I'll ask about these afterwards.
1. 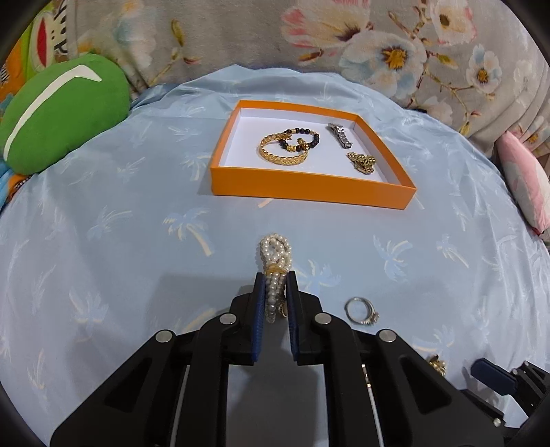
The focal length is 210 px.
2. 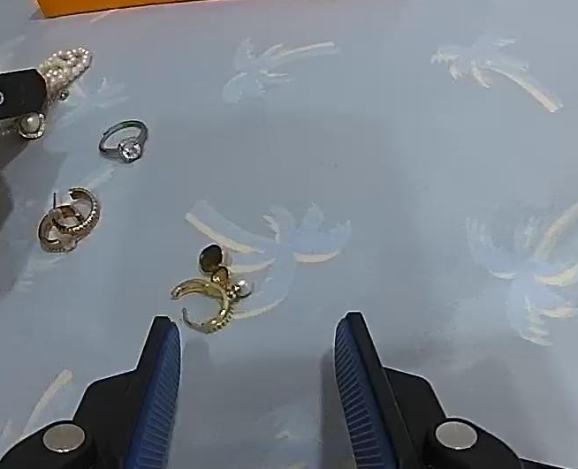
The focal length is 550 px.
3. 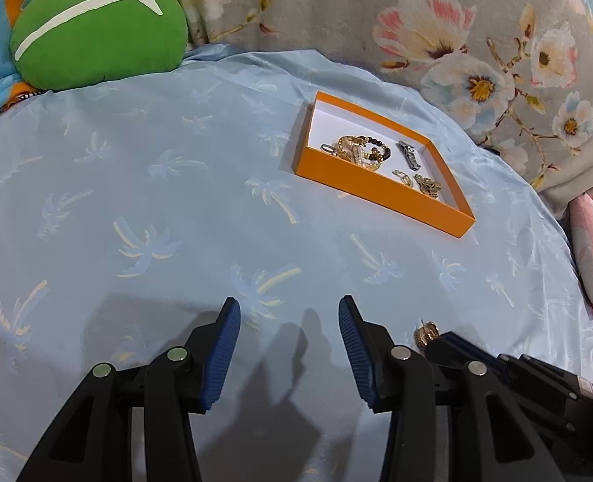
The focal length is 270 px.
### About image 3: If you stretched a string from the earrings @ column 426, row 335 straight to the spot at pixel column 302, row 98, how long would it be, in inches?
My estimate is 14.6 inches.

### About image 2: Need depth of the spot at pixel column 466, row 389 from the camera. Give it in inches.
It's 4.9 inches away.

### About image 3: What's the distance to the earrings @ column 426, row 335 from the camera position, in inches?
It's about 6.4 inches away.

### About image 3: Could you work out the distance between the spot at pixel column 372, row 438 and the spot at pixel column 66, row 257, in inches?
Straight line: 8.0 inches.

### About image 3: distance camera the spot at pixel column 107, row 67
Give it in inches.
That's 10.4 inches.

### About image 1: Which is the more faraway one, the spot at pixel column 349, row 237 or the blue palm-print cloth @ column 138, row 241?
That would be the spot at pixel column 349, row 237.

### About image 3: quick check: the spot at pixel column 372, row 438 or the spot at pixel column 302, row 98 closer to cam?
Going with the spot at pixel column 372, row 438.

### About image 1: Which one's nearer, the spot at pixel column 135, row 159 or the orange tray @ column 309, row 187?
Closer: the orange tray @ column 309, row 187

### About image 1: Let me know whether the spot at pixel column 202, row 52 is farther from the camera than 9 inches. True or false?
True

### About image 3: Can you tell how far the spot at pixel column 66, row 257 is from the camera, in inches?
4.6 inches from the camera.

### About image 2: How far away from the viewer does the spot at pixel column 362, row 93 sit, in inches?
7.8 inches, roughly.

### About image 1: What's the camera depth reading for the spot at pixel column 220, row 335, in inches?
About 2.6 inches from the camera.

